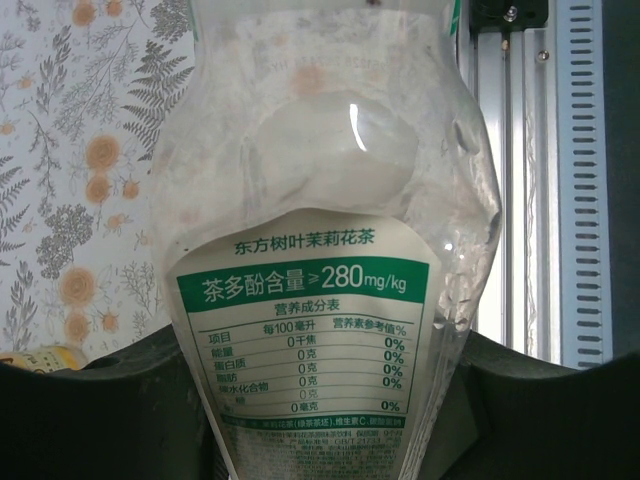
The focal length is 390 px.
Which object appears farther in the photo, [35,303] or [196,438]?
[35,303]

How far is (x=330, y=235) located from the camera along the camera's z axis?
0.198 ft

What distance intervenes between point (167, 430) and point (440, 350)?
0.05 metres

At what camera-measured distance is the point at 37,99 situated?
1.474 feet

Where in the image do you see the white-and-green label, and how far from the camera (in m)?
[320,300], 0.065 m

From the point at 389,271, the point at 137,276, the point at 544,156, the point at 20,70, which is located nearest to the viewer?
the point at 389,271

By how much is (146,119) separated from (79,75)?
106 millimetres

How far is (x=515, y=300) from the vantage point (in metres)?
0.35

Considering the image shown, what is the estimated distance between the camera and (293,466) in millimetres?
83

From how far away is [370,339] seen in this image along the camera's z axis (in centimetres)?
6.9

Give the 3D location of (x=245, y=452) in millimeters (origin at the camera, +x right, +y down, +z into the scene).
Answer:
(-15, 46, 84)

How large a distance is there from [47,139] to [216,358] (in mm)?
488

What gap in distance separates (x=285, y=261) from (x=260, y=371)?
2.3 cm

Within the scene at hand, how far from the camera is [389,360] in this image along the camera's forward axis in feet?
0.23

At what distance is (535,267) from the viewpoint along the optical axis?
0.35 meters

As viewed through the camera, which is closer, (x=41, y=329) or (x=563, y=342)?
(x=563, y=342)

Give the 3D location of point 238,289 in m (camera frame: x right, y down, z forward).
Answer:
(-0.013, 0.008, 0.063)

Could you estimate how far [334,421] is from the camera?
0.08 metres
